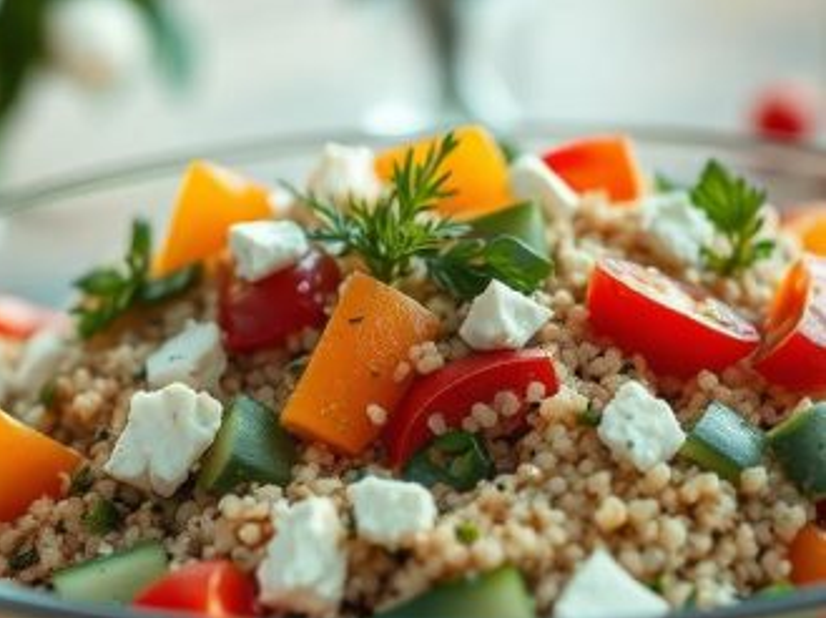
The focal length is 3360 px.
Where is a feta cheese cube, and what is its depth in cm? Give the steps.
Position in the image: (164, 438)
Edges: (124, 483), (204, 393)
Size in pixels = sqrt((204 - 124)**2 + (483 - 393)**2) = 120 px
Actual size ~ 2.0 cm
Distance from the camera = focal length * actual size / size in pixels = 3360 * 2.0 / 120 = 56.0 cm
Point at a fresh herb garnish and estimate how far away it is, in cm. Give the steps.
Position in the image: (126, 285)
Edges: (74, 315), (199, 265)
Size in pixels = sqrt((199 - 74)**2 + (315 - 265)**2) = 135 px
Actual size ~ 2.5 cm
Distance from the camera = focal length * actual size / size in pixels = 3360 * 2.5 / 135 = 62.2 cm
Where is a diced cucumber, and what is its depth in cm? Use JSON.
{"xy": [460, 611], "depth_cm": 51.2}
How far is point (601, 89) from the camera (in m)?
1.067
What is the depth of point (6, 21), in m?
1.036
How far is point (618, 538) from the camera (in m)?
0.529
